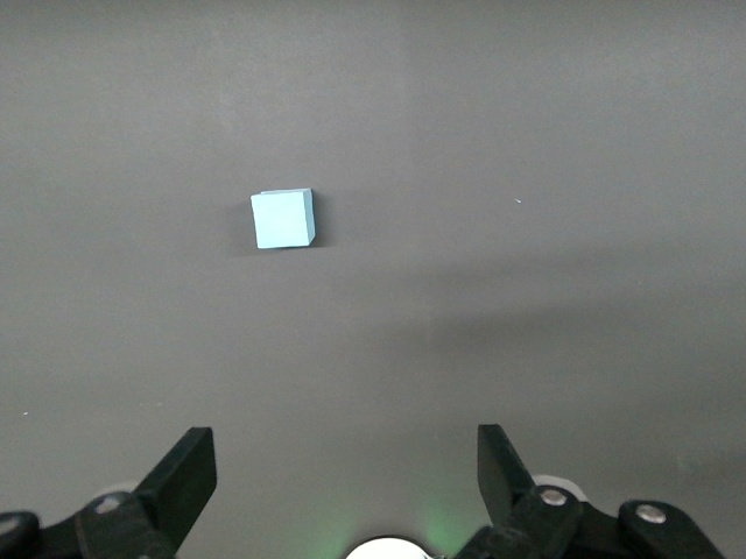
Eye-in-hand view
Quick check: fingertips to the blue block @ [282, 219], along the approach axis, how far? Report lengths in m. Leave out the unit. 0.349
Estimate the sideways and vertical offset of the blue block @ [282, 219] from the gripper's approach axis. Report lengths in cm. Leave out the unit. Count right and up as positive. [-9.5, 10.4]
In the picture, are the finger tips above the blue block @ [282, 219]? no
